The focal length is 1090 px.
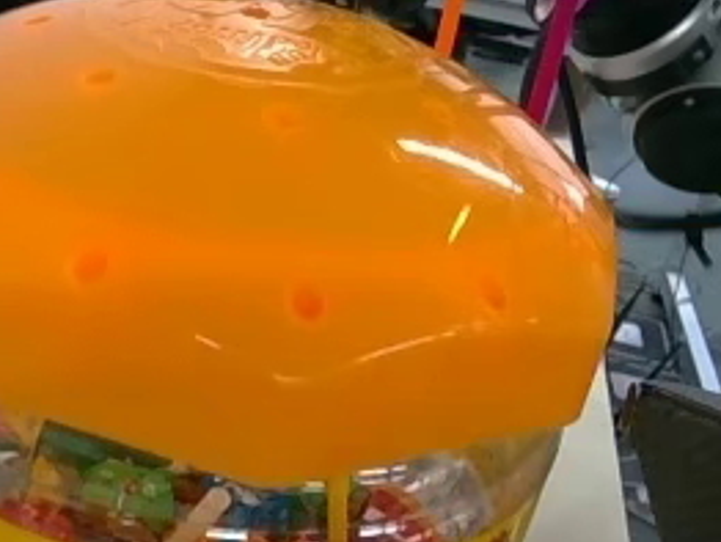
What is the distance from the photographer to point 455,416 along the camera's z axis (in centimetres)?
14.2

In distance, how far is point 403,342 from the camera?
0.439ft

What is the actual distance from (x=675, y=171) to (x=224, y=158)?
1.195ft

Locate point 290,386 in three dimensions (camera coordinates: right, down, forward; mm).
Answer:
(-9, 14, 128)

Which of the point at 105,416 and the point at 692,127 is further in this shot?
the point at 692,127

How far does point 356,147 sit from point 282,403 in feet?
0.128

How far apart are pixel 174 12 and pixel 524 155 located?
6.0cm

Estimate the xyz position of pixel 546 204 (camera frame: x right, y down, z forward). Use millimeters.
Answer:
(25, -9, 159)

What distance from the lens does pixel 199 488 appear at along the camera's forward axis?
138 millimetres

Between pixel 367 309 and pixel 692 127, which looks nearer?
pixel 367 309

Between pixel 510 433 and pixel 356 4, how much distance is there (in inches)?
8.23

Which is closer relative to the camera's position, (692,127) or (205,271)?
(205,271)

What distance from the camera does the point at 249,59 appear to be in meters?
0.163

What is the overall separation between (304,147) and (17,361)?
47 mm

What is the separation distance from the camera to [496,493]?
0.160 m

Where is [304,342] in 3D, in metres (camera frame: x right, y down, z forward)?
(-0.007, 0.008, 0.129)

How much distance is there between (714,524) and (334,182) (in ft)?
0.221

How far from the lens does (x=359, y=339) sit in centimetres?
13.1

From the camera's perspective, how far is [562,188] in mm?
167

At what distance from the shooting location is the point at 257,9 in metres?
0.188

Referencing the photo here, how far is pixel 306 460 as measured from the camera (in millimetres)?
134
